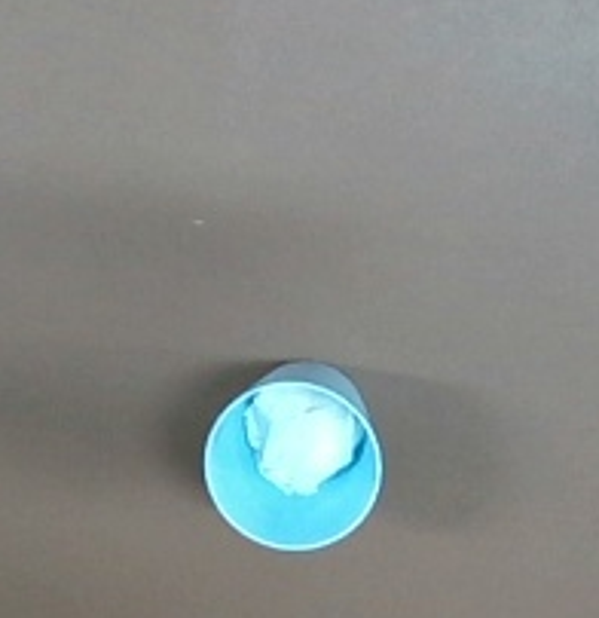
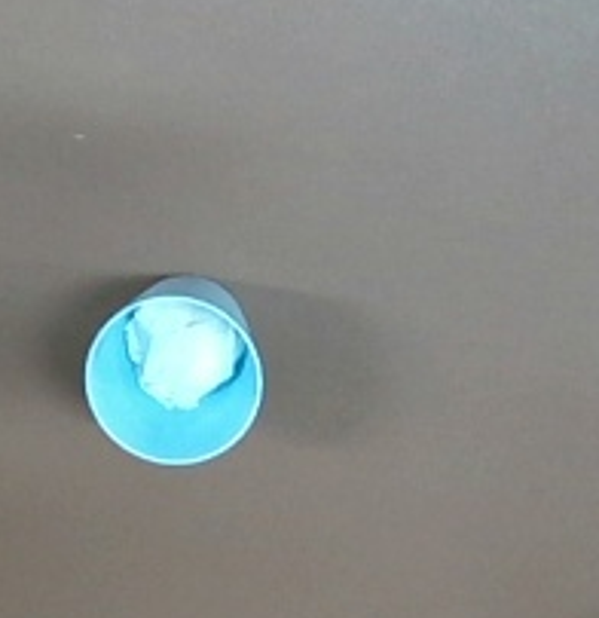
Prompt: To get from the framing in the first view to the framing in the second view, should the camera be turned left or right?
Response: Right

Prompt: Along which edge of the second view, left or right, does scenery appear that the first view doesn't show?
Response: Right

